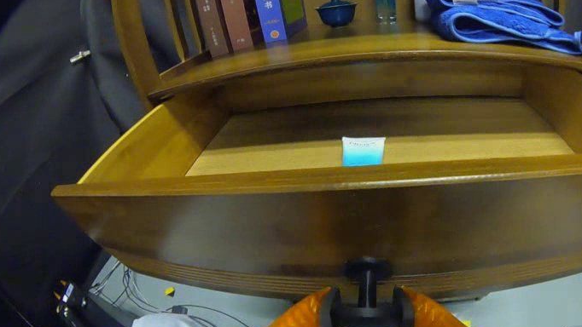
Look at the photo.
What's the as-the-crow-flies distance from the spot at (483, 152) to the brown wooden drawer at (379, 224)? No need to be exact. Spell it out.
Twenty-three centimetres
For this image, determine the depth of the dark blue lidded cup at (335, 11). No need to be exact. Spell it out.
Forty-five centimetres
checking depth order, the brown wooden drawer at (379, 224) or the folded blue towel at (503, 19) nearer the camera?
The brown wooden drawer
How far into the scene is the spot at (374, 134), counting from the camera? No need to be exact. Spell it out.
Thirty-four centimetres
